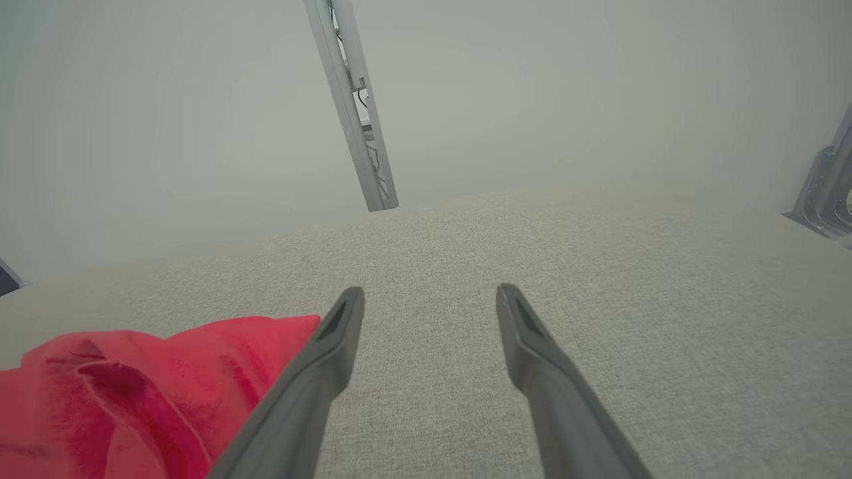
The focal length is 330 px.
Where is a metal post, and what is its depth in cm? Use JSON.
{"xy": [353, 107], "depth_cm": 62.6}
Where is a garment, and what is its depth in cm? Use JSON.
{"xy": [132, 392], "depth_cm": 12.3}
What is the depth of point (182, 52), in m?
0.559
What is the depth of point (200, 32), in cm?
54.5
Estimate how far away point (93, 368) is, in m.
0.115
